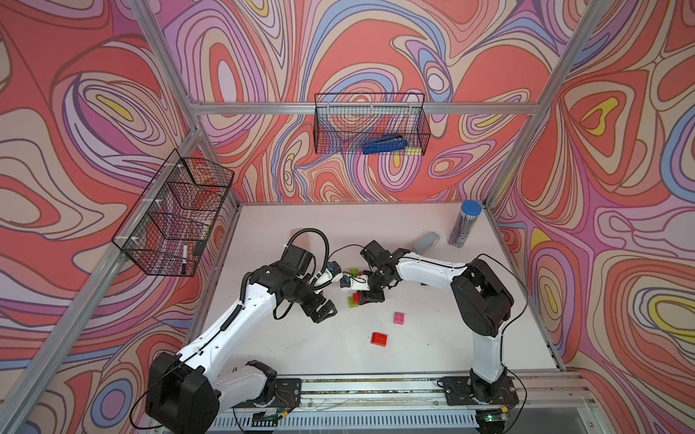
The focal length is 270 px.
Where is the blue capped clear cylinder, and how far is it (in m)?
(470, 210), 0.927 m
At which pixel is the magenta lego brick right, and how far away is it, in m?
(399, 318), 0.873 m
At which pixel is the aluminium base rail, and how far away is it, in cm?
(399, 404), 73.9 cm
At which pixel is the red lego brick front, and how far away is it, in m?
(381, 339), 0.831 m
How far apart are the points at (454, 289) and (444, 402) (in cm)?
44.1
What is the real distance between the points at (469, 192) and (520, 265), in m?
0.386
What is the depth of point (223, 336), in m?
0.450
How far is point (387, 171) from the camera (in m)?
1.143
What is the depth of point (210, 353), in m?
0.423
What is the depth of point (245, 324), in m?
0.475
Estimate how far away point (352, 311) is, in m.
0.903
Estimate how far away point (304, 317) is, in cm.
68.5
